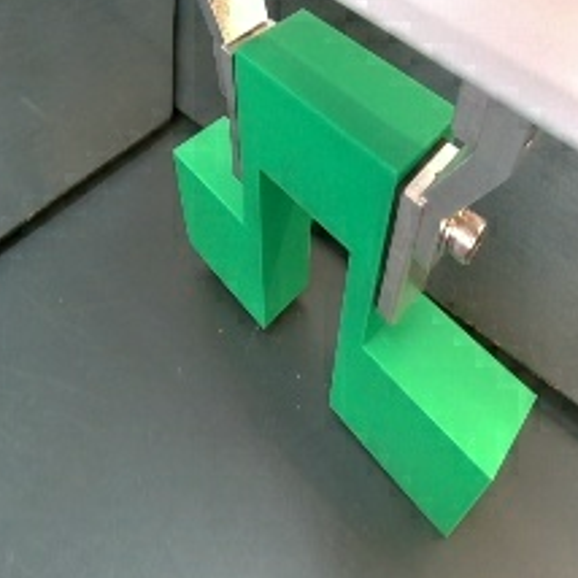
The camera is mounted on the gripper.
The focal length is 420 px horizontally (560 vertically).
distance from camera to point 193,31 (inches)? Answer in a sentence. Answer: In camera coordinates, point 193,31 has a depth of 11.7 in.
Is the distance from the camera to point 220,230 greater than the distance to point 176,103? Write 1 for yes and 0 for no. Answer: 0
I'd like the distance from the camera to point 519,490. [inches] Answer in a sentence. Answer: The camera is separated from point 519,490 by 6.5 in.
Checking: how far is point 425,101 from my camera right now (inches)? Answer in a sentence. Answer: From the lens, point 425,101 is about 5.1 in away.
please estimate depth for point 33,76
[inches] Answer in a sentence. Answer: The image puts point 33,76 at a depth of 10.0 in.
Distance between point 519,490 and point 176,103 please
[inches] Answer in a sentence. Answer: In the real scene, point 519,490 and point 176,103 are separated by 10.7 in, point to point.
